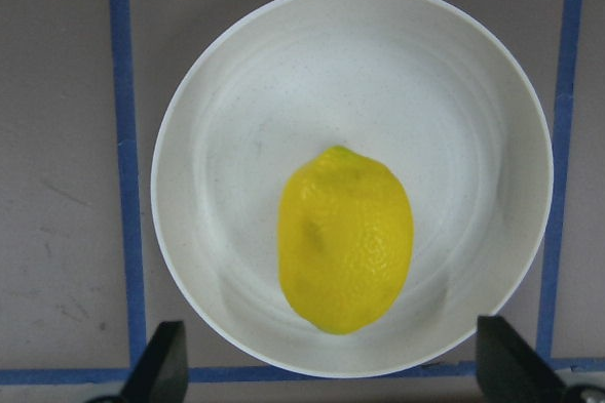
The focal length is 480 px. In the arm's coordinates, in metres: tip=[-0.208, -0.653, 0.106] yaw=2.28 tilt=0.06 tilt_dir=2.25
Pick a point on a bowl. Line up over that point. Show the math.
Bowl: pixel (378, 70)
Where the gripper would land: (314, 279)
Gap right in the image ≈ 0.039 m
Gap up in the image ≈ 0.093 m
Image right, in the arm's axes = (cos(yaw), sin(yaw)) = (cos(2.28), sin(2.28)) = (-0.651, 0.759)
Image up, in the arm's axes = (-sin(yaw), cos(yaw)) = (-0.759, -0.651)
Move = gap right · image right + gap up · image up = 0.039 · (-0.651, 0.759) + 0.093 · (-0.759, -0.651) = (-0.096, -0.031) m
Goal = tip + move = (-0.208, -0.653) + (-0.096, -0.031) = (-0.304, -0.684) m
Length of the move = √((-0.096)² + (-0.031)²) = 0.101 m
Lined up to begin with (within 0.02 m)? 0.101 ≥ 0.02, so no
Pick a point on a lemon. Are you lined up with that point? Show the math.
Lemon: pixel (344, 226)
Where the gripper would land: (314, 279)
Gap right in the image ≈ 0.014 m
Gap up in the image ≈ 0.024 m
Image right, in the arm's axes = (cos(yaw), sin(yaw)) = (cos(2.28), sin(2.28)) = (-0.651, 0.759)
Image up, in the arm's axes = (-sin(yaw), cos(yaw)) = (-0.759, -0.651)
Move = gap right · image right + gap up · image up = 0.014 · (-0.651, 0.759) + 0.024 · (-0.759, -0.651) = (-0.027, -0.005) m
Goal = tip + move = (-0.208, -0.653) + (-0.027, -0.005) = (-0.235, -0.658) m
Length of the move = √((-0.027)² + (-0.005)²) = 0.027 m
Lined up (within 0.02 m)? 0.027 ≥ 0.02, so no
